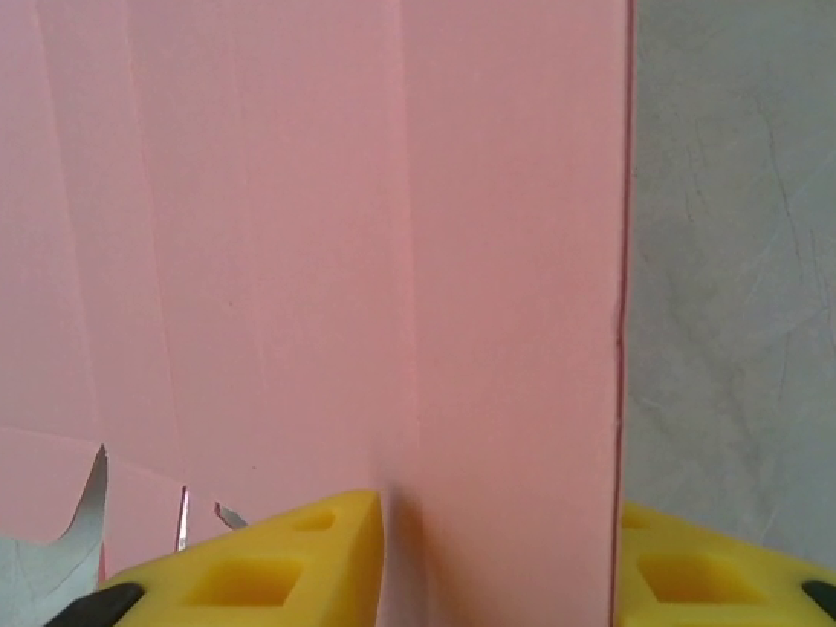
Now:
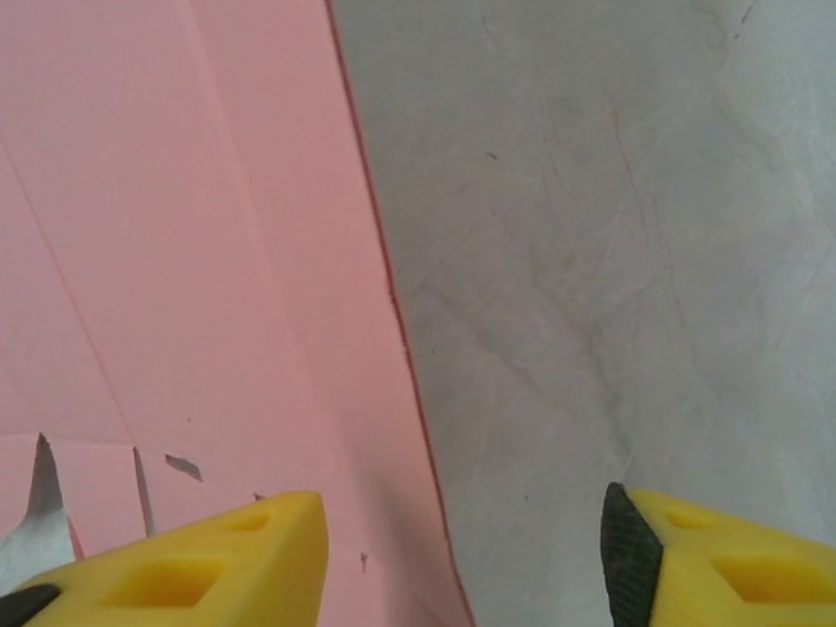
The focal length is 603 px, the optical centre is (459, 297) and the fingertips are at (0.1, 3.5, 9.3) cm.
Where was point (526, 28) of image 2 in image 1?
[674, 39]
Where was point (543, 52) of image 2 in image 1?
[692, 66]
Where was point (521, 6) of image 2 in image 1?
[670, 16]
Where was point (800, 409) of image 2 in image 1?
out of view
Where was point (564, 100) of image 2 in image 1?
[714, 118]
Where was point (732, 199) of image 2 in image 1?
out of view
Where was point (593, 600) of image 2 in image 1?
out of view
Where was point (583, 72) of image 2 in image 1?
[736, 88]
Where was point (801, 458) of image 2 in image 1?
out of view
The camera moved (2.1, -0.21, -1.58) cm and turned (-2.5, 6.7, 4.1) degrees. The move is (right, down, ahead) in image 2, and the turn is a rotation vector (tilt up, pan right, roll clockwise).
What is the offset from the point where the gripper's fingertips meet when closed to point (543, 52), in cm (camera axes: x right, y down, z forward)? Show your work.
Match in image 1: (692, 66)
Lens distortion: small
Corrected for the turn = (692, 66) rotated by (2.5, -6.7, -4.1) degrees = (600, 31)
Shift in x = 600 - 543 = 57 px
Pixels from centre = 600 - 459 = 141 px
Depth = (focal length · move right - pixels from centre · move ahead) / shift = (603 · 2.1 - 141 · (-1.58)) / 57 = (1266.3 - (-222.78)) / 57 = 1489.08 / 57 = 26.1 cm
Right of the camera = (x - centre x) · depth / focal length = (543 - 459) · 26.1 / 603 = 3.6 cm
Down from the camera = (y - centre y) · depth / focal length = (52 - 297) · 26.1 / 603 = -10.6 cm
From the fingertips = (right, down, depth) - fingertips = (3.6, -10.6, 26.1) - (0.1, 3.5, 9.3) = (3.5, -14.1, 16.8) cm
Would the fingertips close on that exact spot? no
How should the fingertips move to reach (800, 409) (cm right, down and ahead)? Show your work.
Match in image 1: out of view, so can't triangulate
Estimated depth ≈ 25.1 cm
Right of the camera ≈ 14.4 cm
Down from the camera ≈ 4.7 cm
From the fingertips = (right, down, depth) - fingertips = (14.4, 4.7, 25.1) - (0.1, 3.5, 9.3) = (14.3, 1.2, 15.8) cm
Would the fingertips close on that exact spot? no
